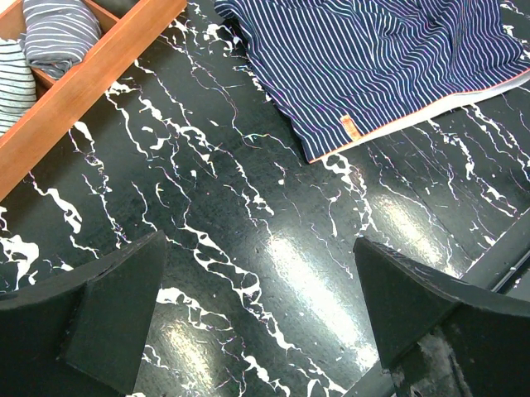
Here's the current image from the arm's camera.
Q: Would pulling the wooden tray located at [91, 78] to the left bring it closer to the centre of the photo?
A: No.
Q: In a top-bottom mirrored copy of this photo, which side shows the small orange tag located at [349, 127], left or right?
A: Right.
Q: As the wrist camera sees it, which direction, right or left, brings the gripper toward contact with the small orange tag located at [349, 127]?
A: Right.
